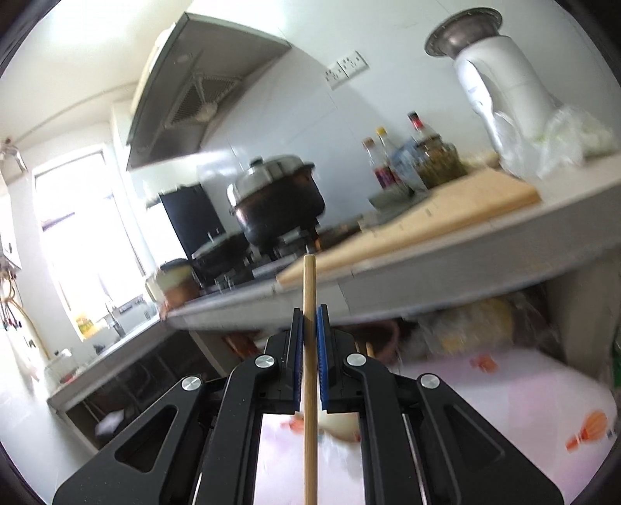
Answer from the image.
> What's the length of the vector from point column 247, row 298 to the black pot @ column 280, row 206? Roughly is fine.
About 25 cm.
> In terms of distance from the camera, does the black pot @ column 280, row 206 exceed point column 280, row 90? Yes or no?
No.
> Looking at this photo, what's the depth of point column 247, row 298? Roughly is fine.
About 51 cm.
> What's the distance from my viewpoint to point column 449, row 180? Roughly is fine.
About 48 cm.
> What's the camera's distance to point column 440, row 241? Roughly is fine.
About 25 cm.
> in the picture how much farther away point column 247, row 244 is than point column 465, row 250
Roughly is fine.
About 77 cm.
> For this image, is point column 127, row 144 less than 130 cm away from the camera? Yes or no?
Yes.
